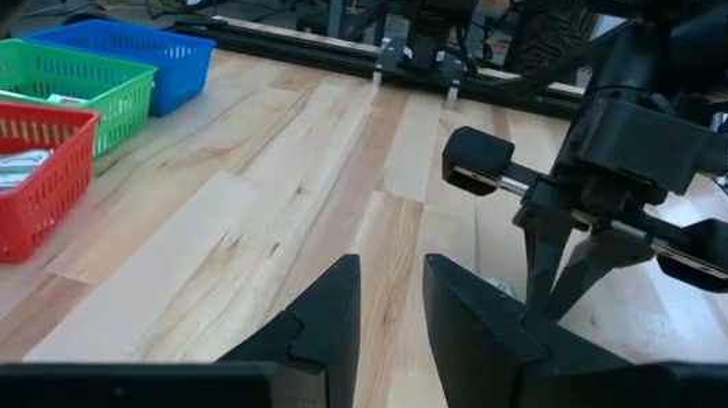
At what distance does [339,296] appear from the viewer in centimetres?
8.1

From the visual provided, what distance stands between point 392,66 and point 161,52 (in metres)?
0.297

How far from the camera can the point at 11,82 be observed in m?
0.403

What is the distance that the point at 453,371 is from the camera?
85mm

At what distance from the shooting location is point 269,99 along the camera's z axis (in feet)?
1.705

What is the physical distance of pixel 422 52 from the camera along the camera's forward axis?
1.986 feet

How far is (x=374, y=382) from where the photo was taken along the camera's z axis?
0.227 meters

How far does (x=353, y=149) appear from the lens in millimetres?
441

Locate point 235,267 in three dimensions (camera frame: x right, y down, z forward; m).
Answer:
(-0.082, 0.041, 0.281)

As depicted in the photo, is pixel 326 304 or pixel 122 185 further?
pixel 122 185

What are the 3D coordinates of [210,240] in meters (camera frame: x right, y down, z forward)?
(-0.104, 0.025, 0.299)

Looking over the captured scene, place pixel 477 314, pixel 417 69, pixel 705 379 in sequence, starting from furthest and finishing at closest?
pixel 417 69 → pixel 477 314 → pixel 705 379

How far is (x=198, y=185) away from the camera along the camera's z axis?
0.350m

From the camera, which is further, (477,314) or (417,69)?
(417,69)

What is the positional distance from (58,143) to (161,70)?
127 millimetres

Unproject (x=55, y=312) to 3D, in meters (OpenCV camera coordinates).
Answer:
(-0.166, 0.059, 0.233)

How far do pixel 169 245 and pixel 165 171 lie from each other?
9.6 cm

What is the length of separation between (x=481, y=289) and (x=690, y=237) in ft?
0.758

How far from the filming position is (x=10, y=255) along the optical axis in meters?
0.250

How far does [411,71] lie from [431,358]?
17.90 inches

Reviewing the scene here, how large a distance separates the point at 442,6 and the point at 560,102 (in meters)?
0.208

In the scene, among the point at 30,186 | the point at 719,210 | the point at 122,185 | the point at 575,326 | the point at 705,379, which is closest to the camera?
the point at 705,379

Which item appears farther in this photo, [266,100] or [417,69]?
[417,69]
